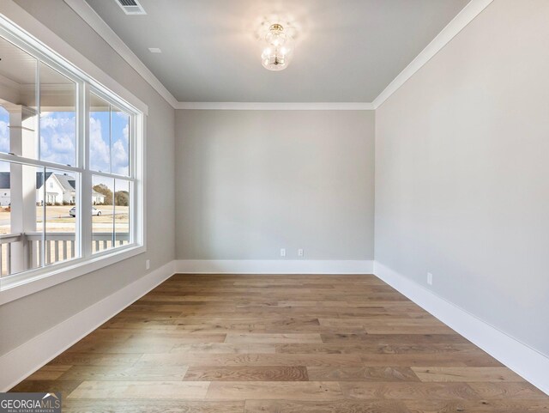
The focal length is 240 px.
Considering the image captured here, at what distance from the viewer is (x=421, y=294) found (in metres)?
2.71

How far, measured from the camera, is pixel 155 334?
211 cm

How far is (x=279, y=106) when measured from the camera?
3.94m

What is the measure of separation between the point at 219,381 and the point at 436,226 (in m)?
2.45

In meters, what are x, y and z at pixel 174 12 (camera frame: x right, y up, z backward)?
(-0.86, 1.68, -2.06)

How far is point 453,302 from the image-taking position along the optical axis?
226cm

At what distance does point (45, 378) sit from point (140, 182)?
2043 mm

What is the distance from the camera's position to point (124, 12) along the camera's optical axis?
2.05 m

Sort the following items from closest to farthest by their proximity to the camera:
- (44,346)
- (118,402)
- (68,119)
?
(118,402) → (44,346) → (68,119)

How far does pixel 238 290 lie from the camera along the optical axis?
3201mm

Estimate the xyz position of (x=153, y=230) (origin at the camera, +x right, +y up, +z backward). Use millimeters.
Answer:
(-1675, -334, -3305)

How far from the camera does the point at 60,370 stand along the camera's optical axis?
5.35 ft

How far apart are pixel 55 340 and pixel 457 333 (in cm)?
332

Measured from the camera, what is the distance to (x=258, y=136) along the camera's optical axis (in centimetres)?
398

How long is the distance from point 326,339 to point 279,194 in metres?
2.40

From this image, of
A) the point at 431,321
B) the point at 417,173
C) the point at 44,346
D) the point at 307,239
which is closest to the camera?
the point at 44,346

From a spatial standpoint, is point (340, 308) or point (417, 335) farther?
point (340, 308)

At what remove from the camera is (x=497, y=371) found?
167cm

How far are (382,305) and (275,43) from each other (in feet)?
9.88

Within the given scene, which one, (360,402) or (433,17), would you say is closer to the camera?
(360,402)

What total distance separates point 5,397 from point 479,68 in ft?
13.1

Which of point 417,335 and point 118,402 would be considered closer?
point 118,402

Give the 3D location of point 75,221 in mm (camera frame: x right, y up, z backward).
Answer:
(-1768, -129, -2107)
